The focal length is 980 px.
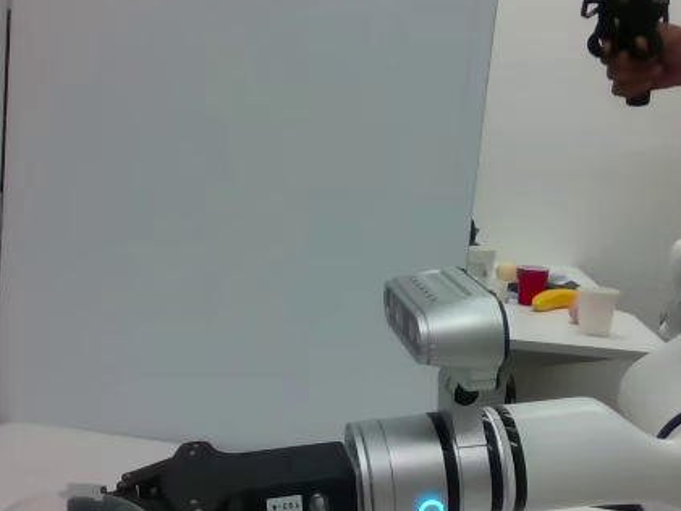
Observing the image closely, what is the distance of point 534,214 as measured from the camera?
259.2cm

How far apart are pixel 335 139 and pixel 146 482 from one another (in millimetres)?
367

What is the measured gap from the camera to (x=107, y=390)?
2.824 feet

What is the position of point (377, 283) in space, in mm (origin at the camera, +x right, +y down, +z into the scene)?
(31, 24, 826)

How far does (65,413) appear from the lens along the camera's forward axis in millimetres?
866

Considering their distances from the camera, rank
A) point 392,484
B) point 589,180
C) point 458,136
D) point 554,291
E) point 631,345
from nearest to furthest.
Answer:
point 392,484 → point 458,136 → point 631,345 → point 554,291 → point 589,180

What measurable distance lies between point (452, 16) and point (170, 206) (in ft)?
0.916

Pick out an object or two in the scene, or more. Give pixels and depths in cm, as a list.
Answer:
- side table (566, 322): 196.0 cm

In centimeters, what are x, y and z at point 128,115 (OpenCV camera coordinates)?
(-17.9, -11.8, 82.9)

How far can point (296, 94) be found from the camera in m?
0.813

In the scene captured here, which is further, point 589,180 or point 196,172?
point 589,180

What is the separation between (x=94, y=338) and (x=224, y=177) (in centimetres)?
18.5

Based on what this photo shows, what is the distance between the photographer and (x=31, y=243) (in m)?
0.850

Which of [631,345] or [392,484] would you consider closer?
[392,484]

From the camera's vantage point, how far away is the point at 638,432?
568 millimetres

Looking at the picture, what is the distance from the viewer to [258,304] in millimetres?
839

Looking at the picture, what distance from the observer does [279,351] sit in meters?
0.842

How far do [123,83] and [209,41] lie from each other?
3.21 inches
